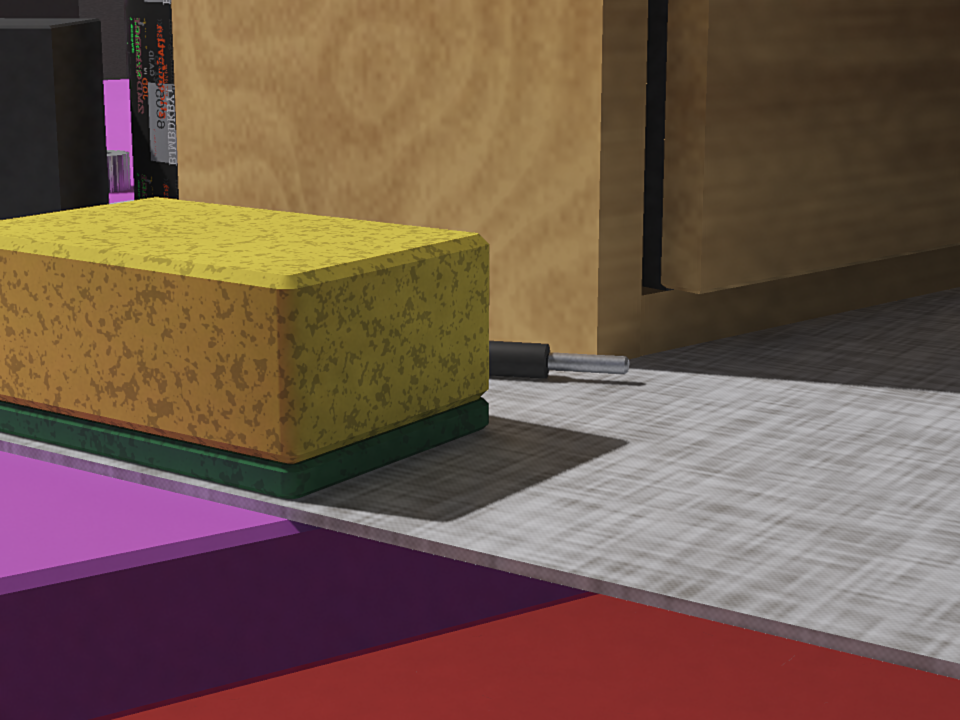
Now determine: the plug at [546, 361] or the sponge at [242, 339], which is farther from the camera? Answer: The more distant is the plug.
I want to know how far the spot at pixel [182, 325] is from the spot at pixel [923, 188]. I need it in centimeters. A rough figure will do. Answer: They're about 22 cm apart.
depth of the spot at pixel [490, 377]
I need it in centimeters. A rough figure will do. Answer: Estimated at 38 cm.
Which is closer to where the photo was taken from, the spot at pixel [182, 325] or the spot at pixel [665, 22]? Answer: The spot at pixel [182, 325], it seems.
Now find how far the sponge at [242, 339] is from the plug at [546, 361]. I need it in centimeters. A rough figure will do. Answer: It's about 10 cm.
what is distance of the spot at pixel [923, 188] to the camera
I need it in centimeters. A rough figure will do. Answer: The depth is 44 cm.
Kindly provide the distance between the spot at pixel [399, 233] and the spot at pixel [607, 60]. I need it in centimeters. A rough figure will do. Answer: Roughly 8 cm in a straight line.
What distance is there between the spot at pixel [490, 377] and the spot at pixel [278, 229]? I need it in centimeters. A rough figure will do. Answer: About 7 cm.
